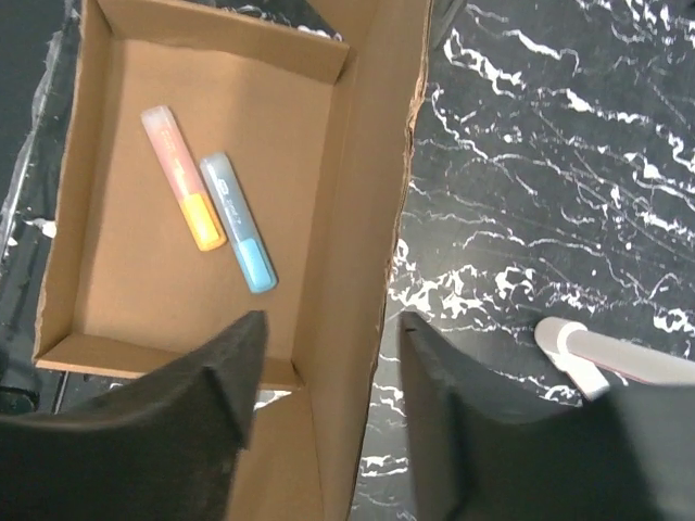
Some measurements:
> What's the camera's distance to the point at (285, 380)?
Around 0.371 meters.
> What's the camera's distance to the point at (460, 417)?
Around 0.067 meters.
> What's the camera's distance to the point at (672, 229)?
Around 0.488 meters.
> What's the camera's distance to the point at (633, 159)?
Around 0.474 meters.
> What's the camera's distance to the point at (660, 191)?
Around 0.483 meters.
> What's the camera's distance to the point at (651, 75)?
Around 0.474 meters.
